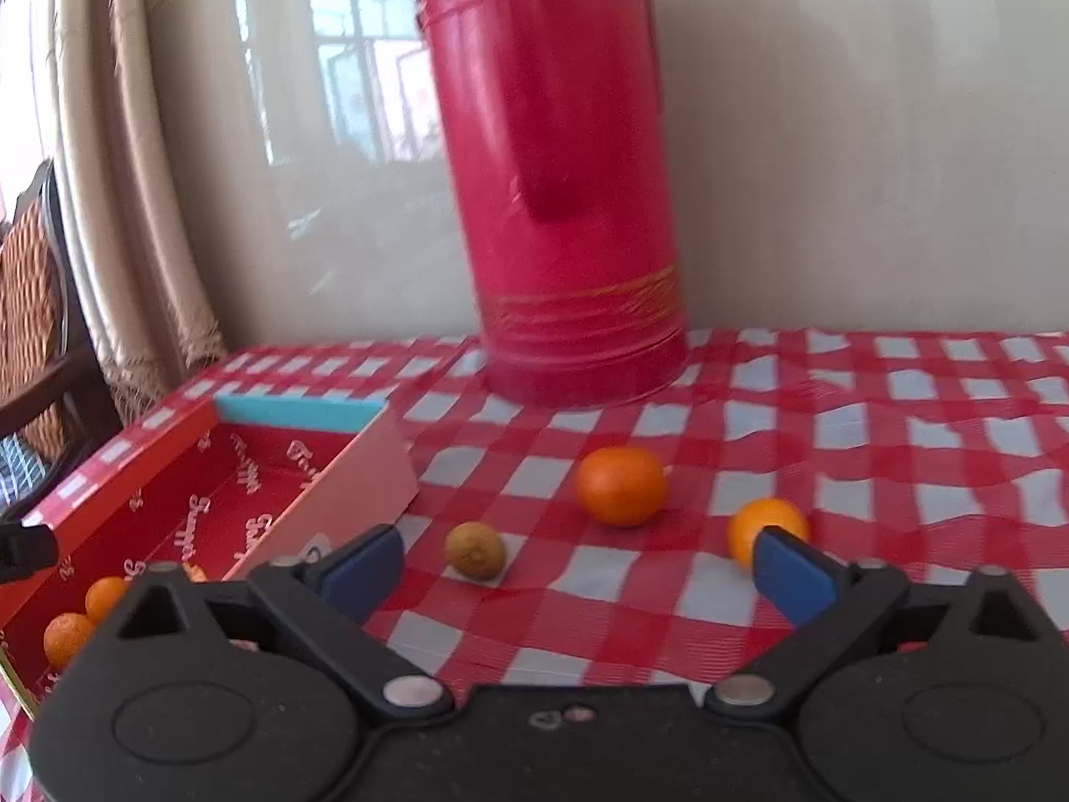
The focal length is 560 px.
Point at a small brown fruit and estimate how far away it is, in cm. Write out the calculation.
Pixel: (476, 548)
Edges: (476, 521), (476, 579)
Size in pixels = 579 − 521 = 58 px
True size ≈ 2.5 cm
Depth = focal length × true size / size in pixels = 560 × 2.5 / 58 = 24.1 cm
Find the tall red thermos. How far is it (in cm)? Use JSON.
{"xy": [564, 187], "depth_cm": 29.3}
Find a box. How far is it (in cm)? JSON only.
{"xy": [143, 481], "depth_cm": 26.6}
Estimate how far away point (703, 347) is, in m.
0.410
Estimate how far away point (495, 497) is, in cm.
29.1
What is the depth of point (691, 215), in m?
0.426
